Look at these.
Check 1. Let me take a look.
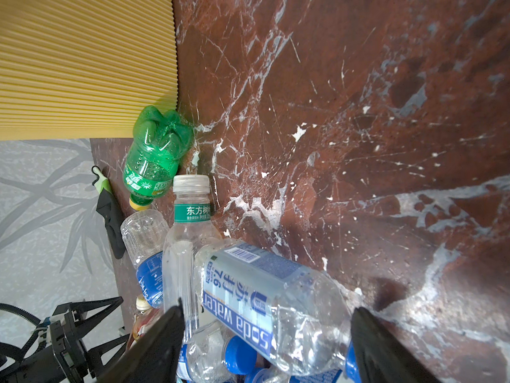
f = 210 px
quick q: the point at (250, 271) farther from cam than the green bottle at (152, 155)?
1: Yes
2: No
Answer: 2
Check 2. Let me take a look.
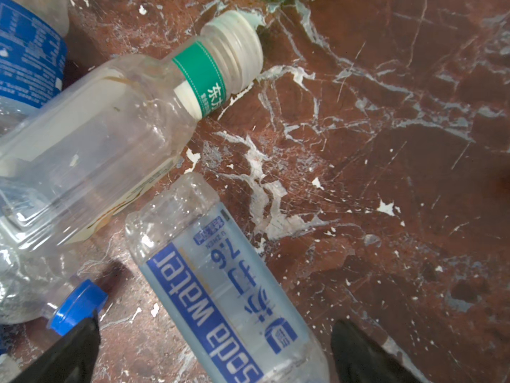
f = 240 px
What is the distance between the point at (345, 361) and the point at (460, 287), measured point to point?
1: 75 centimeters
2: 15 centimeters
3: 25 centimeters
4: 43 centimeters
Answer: 2
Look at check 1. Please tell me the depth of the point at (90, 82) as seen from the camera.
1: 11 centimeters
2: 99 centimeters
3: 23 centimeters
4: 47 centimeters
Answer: 3
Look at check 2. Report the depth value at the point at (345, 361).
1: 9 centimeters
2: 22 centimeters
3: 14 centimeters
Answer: 1
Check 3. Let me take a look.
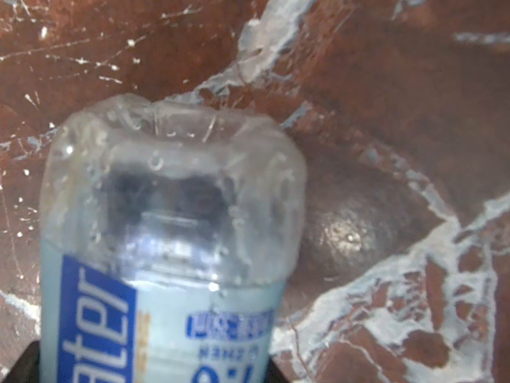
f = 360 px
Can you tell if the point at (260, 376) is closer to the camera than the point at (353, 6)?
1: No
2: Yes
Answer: 2
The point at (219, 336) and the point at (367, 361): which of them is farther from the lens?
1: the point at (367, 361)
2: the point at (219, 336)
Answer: 1
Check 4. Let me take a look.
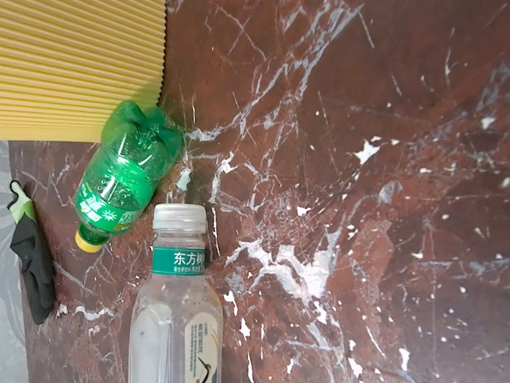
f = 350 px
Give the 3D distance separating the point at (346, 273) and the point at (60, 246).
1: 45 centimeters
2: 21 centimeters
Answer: 1
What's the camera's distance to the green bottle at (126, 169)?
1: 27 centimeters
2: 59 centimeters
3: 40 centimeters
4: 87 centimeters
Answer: 1
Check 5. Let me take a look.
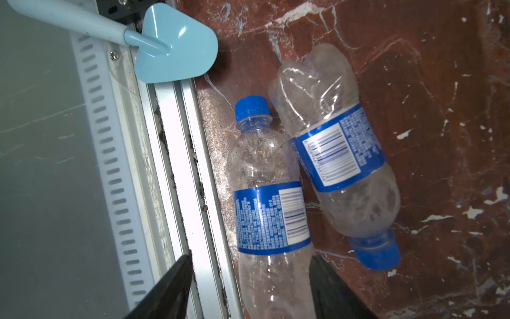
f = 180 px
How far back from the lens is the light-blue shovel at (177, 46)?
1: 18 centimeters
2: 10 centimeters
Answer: 1
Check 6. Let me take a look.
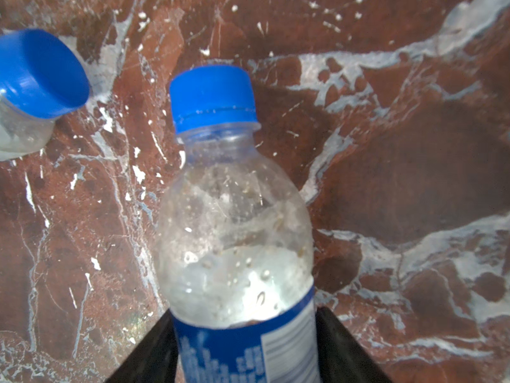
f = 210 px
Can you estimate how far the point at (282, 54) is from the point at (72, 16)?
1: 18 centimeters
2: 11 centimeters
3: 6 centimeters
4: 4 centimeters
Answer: 2
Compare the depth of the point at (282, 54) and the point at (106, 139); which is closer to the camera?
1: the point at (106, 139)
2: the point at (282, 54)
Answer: 2
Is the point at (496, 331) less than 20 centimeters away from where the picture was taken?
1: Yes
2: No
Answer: 1
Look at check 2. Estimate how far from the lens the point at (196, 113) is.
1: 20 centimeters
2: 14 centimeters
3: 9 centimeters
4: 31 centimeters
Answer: 2
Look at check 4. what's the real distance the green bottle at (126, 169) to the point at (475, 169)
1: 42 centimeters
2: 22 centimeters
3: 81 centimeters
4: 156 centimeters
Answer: 2
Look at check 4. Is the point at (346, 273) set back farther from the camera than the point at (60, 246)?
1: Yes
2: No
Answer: 2
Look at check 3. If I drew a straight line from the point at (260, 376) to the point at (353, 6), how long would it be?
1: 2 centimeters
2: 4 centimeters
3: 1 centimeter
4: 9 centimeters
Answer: 4
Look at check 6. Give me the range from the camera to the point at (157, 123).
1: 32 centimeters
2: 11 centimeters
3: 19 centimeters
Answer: 2
